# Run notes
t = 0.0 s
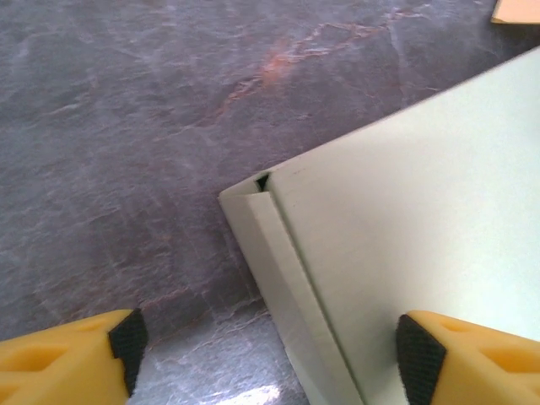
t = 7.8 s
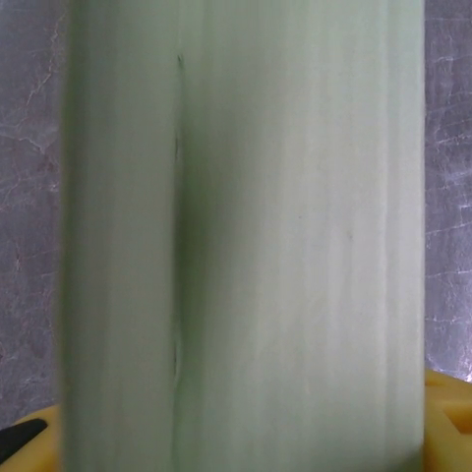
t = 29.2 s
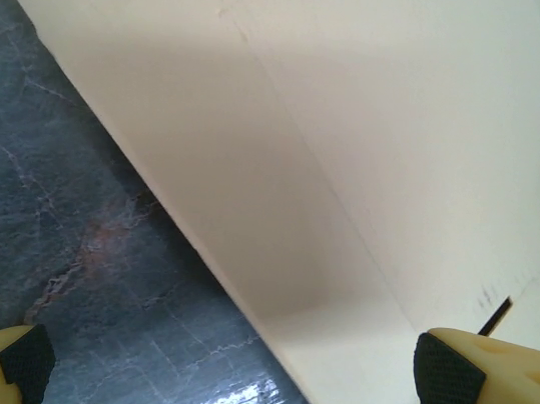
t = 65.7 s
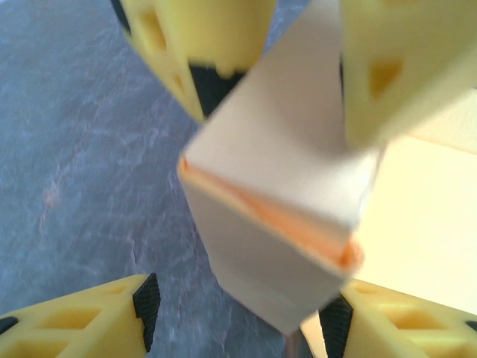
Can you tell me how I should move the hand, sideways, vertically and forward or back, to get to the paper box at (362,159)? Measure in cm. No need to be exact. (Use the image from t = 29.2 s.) For the tool tip to get to the paper box at (362,159), move it 5 cm right, 2 cm up and 6 cm forward.
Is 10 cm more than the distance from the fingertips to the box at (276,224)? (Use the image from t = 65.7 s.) Yes.
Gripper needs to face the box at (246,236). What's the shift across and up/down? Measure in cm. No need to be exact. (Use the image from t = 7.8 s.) Aiming the tool tip at the box at (246,236) without moving forward requires 1 cm left and 5 cm up.
